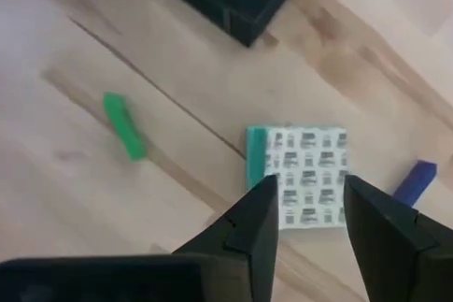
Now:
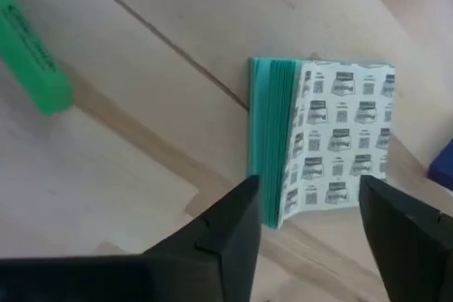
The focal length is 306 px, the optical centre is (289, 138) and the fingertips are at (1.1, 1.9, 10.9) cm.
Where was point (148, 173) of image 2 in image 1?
[183, 199]
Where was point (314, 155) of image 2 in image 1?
[290, 189]
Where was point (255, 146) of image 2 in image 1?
[248, 181]
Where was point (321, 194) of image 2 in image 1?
[297, 216]
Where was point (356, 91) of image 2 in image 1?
[317, 145]
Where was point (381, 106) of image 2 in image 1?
[337, 154]
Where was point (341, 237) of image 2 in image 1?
[317, 251]
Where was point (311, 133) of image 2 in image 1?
[287, 173]
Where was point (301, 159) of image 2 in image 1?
[280, 190]
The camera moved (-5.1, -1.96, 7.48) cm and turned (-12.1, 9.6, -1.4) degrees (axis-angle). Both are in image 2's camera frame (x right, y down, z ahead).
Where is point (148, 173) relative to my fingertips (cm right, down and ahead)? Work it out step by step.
In image 1: (183, 199)
Lens distortion: small
Without the rotation = (183, 199) rotated by (12.1, -9.6, 1.4) degrees = (123, 132)
Disparity in y = 132 - 173 = -41 px
Pixels from centre = 132 - 138 = -6 px
Depth = (focal length * move down - pixels from centre * move ahead) / disparity = (306 * (-1.96) - (-6) * 7.48) / (-41) = (-599.76 - (-44.88)) / (-41) = -554.88 / (-41) = 13.5 cm
Right of the camera = (x - centre x) * depth / focal length = (148 - 289) * 13.5 / 306 = -6.2 cm
Down from the camera = (y - centre y) * depth / focal length = (173 - 138) * 13.5 / 306 = 1.5 cm
From the fingertips = (right, down, depth) - fingertips = (-6.2, 1.5, 13.5) - (1.1, 1.9, 10.9) = (-7.3, -0.4, 2.6) cm
Between the fingers? no
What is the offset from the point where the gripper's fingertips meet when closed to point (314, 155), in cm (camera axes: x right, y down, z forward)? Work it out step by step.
In image 1: (290, 189)
Lens distortion: small
Without the rotation = (290, 189) rotated by (12.1, -9.6, 1.4) degrees = (238, 123)
Disparity in x = 238 - 314 = -76 px
Pixels from centre = 238 - 289 = -51 px
Depth = (focal length * move right - pixels from centre * move ahead) / disparity = (306 * (-5.1) - (-51) * 7.48) / (-76) = (-1560.6 - (-381.48)) / (-76) = -1179.12 / (-76) = 15.5 cm
Right of the camera = (x - centre x) * depth / focal length = (314 - 289) * 15.5 / 306 = 1.3 cm
Down from the camera = (y - centre y) * depth / focal length = (155 - 138) * 15.5 / 306 = 0.9 cm
From the fingertips = (right, down, depth) - fingertips = (1.3, 0.9, 15.5) - (1.1, 1.9, 10.9) = (0.2, -1.0, 4.6) cm
Between the fingers? no
